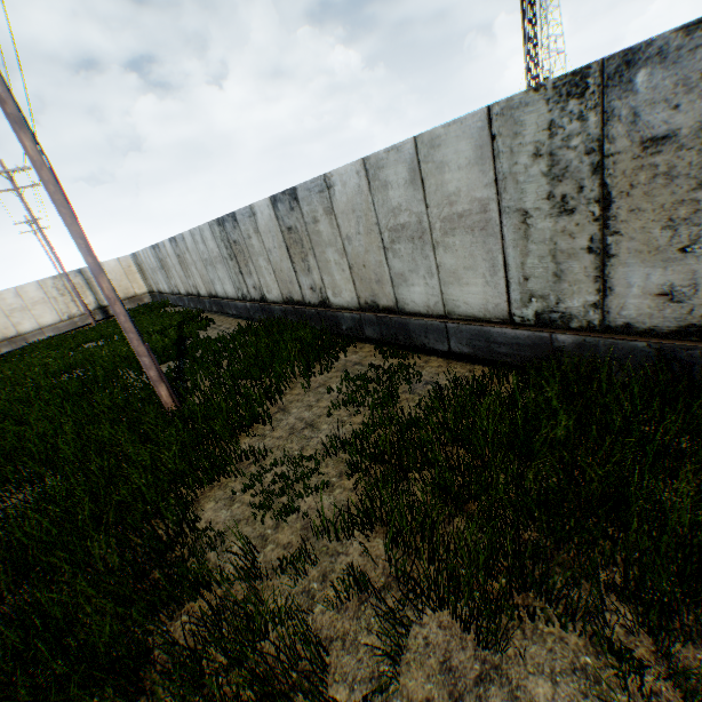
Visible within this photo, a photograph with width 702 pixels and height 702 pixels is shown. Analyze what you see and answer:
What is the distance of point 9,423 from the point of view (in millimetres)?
8874

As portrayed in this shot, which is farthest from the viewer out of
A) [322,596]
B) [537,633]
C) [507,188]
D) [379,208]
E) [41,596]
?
[379,208]

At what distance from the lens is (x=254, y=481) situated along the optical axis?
506 cm

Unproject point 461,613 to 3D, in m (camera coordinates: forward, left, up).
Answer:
(2.81, -0.86, -2.03)

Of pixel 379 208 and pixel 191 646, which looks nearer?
pixel 191 646

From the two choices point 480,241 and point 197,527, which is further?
point 480,241

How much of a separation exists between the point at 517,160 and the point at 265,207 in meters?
6.80

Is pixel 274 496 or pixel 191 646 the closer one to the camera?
pixel 191 646

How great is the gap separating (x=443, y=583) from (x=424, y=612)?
11.8 inches

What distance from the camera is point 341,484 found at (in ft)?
15.4

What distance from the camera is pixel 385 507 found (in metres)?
3.85

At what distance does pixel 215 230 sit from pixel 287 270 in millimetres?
4448

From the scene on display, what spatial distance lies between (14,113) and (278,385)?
5990mm

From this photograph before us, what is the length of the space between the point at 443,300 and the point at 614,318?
102 inches

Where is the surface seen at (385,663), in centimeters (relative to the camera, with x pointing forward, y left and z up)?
(278, -27, -240)

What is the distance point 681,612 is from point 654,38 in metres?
4.72

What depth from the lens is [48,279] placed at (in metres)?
24.5

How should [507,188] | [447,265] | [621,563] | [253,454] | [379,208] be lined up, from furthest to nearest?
[379,208] > [447,265] > [253,454] > [507,188] > [621,563]

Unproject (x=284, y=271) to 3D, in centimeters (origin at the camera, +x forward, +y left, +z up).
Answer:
(1044, 190, 226)

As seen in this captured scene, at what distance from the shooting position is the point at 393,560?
353 cm

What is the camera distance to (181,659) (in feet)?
9.89

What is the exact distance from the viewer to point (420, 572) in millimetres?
3034

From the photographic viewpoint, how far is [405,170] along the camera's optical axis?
5.90 meters
